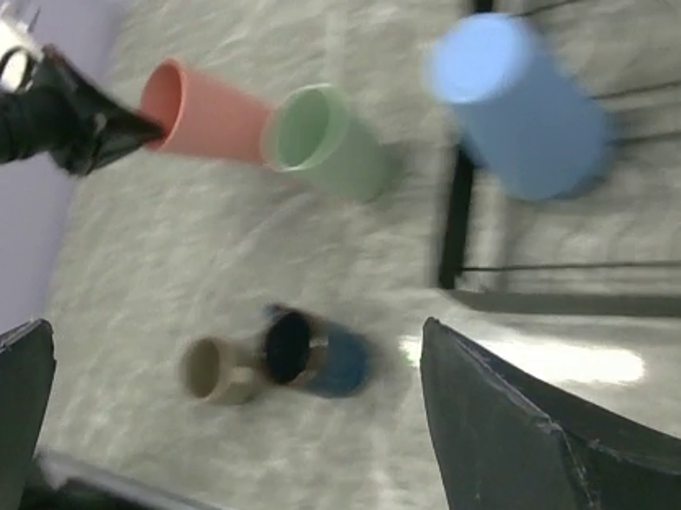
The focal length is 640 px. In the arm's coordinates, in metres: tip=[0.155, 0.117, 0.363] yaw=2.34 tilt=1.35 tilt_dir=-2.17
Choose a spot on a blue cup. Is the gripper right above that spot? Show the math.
Blue cup: pixel (534, 129)
Where the gripper would land: (637, 457)
Error right in the picture: about 0.005 m, ignoring height (the point only appears left of the landing spot because of the viewpoint)
Error up in the picture: about 0.187 m
Picture right, in the arm's axes = (cos(yaw), sin(yaw)) = (cos(2.34), sin(2.34)) = (-0.696, 0.718)
Picture up, in the arm's axes = (-sin(yaw), cos(yaw)) = (-0.718, -0.696)
Move = error right * picture right + error up * picture up = 0.005 * (-0.696, 0.718) + 0.187 * (-0.718, -0.696) = (-0.138, -0.127) m
Goal = tip + move = (0.155, 0.117) + (-0.138, -0.127) = (0.017, -0.010) m
Distance to move = sqrt((-0.138)^2 + (-0.127)^2) = 0.188 m
Lined up (within 0.02 m)? 0.188 >= 0.02, so no
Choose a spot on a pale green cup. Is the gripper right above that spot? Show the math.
Pale green cup: pixel (332, 159)
Where the gripper would land: (637, 457)
Error right in the picture: about -0.154 m
Error up in the picture: about 0.235 m
Picture right, in the arm's axes = (cos(yaw), sin(yaw)) = (cos(2.34), sin(2.34)) = (-0.696, 0.718)
Picture up, in the arm's axes = (-sin(yaw), cos(yaw)) = (-0.718, -0.696)
Move = error right * picture right + error up * picture up = -0.154 * (-0.696, 0.718) + 0.235 * (-0.718, -0.696) = (-0.062, -0.274) m
Goal = tip + move = (0.155, 0.117) + (-0.062, -0.274) = (0.093, -0.157) m
Distance to move = sqrt((-0.062)^2 + (-0.274)^2) = 0.281 m
Lined up (within 0.02 m)? 0.281 >= 0.02, so no
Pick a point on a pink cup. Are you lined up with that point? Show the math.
Pink cup: pixel (208, 118)
Where the gripper would land: (637, 457)
Error right in the picture: about -0.253 m
Error up in the picture: about 0.296 m
Picture right, in the arm's axes = (cos(yaw), sin(yaw)) = (cos(2.34), sin(2.34)) = (-0.696, 0.718)
Picture up, in the arm's axes = (-sin(yaw), cos(yaw)) = (-0.718, -0.696)
Move = error right * picture right + error up * picture up = -0.253 * (-0.696, 0.718) + 0.296 * (-0.718, -0.696) = (-0.036, -0.388) m
Goal = tip + move = (0.155, 0.117) + (-0.036, -0.388) = (0.119, -0.271) m
Distance to move = sqrt((-0.036)^2 + (-0.388)^2) = 0.390 m
Lined up (within 0.02 m)? 0.390 >= 0.02, so no
